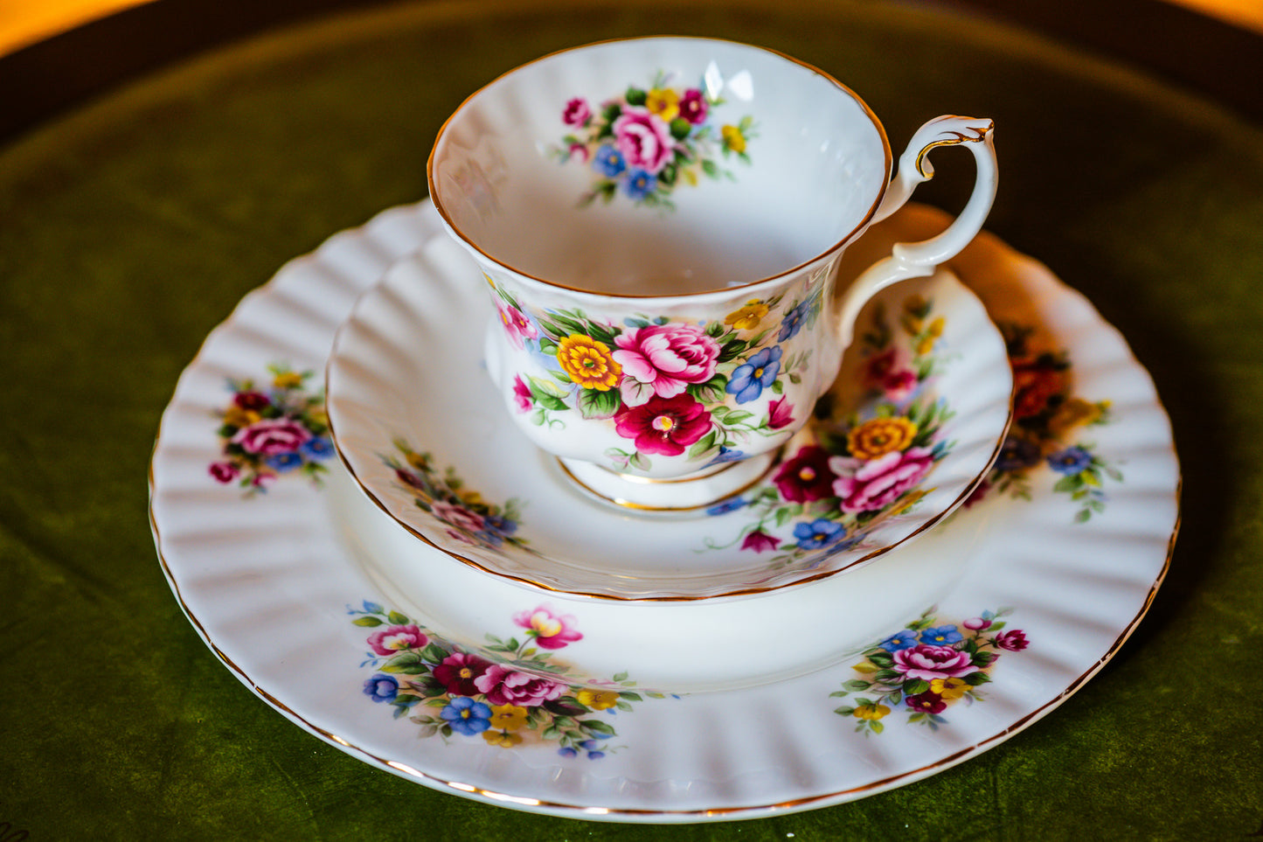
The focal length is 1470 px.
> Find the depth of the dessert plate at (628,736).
10.0 inches
